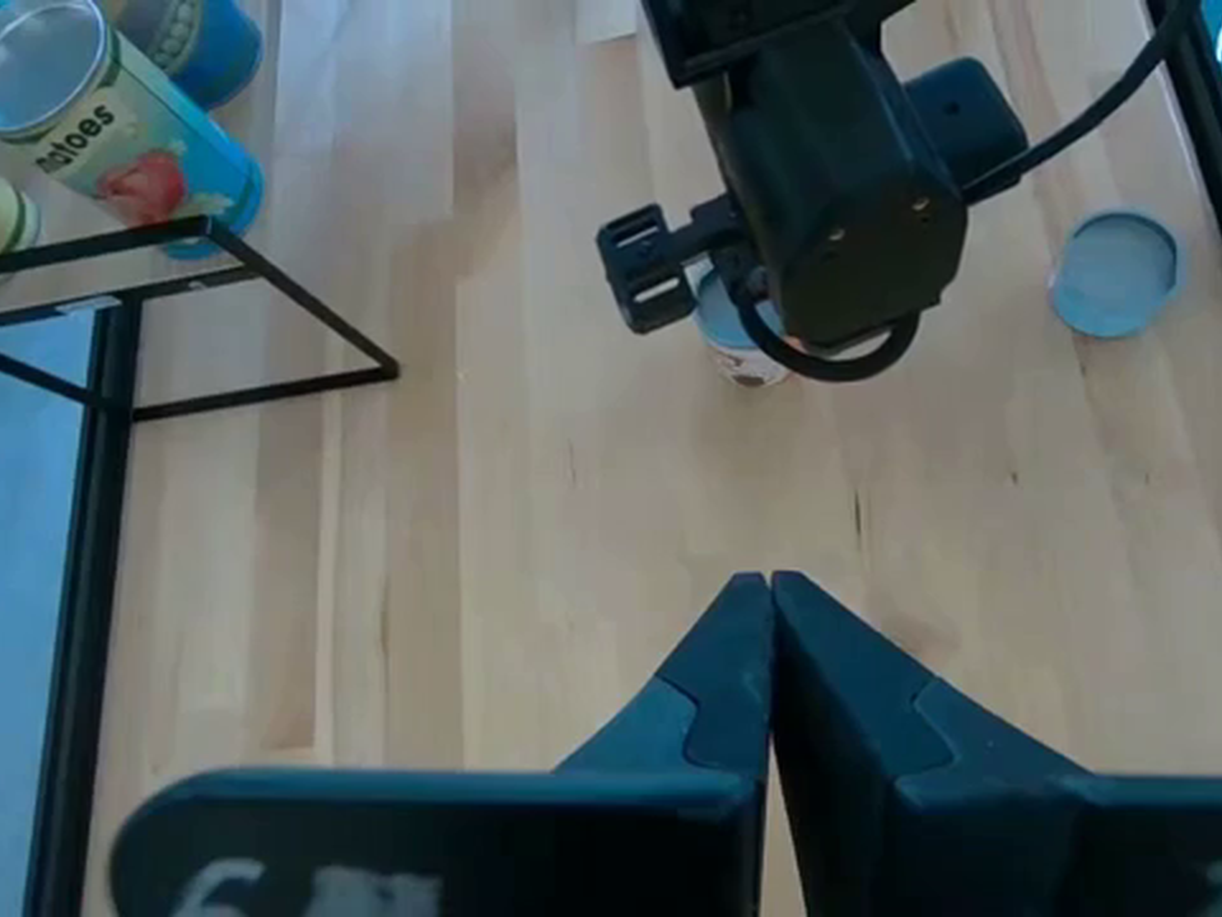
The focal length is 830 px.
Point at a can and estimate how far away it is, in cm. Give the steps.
Pixel: (62, 90)
Edges: (71, 187), (152, 67)
Span in the image = √((152 - 71)² + (187 - 67)²) = 145 px
Real span ≈ 6.2 cm
Distance = focal length · real span / span in the image = 830 · 6.2 / 145 = 35.5 cm
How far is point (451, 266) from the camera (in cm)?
55.9
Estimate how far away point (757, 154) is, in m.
0.230
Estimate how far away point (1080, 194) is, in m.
0.497
